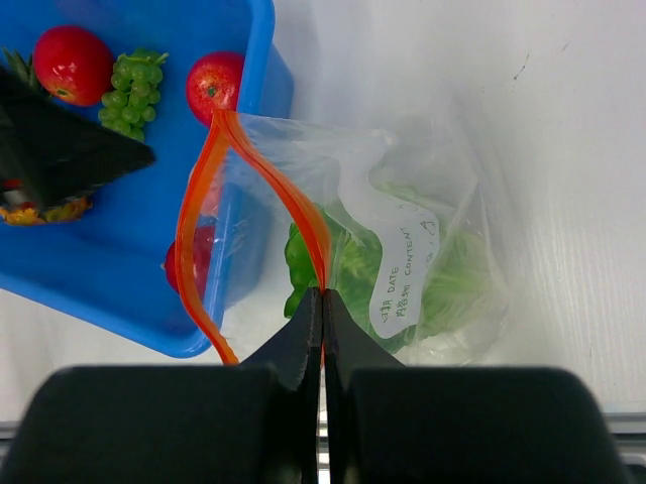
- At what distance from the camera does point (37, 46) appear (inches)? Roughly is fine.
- Relative to the camera, point (37, 46) sits at a depth of 16 inches.
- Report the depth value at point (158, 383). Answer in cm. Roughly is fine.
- The depth of point (158, 383) is 3 centimeters.
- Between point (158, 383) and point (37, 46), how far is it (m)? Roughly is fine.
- Point (37, 46) and point (158, 383) are 0.53 meters apart.
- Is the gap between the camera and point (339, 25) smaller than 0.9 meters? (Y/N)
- Y
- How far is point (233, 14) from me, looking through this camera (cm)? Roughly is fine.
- The camera sees point (233, 14) at a depth of 33 centimeters.
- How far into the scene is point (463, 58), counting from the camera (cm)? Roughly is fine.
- Point (463, 58) is at a depth of 36 centimeters.
